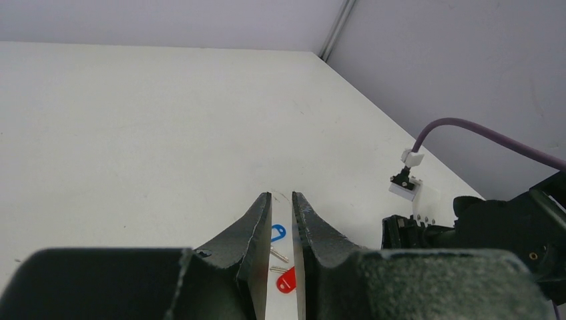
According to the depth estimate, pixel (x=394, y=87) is 82.5 centimeters from the camera.
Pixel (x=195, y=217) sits 38.1 centimeters from the camera.
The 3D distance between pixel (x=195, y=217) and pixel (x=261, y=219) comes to 30.4 centimeters.
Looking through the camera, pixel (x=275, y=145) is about 54.5 centimeters away.
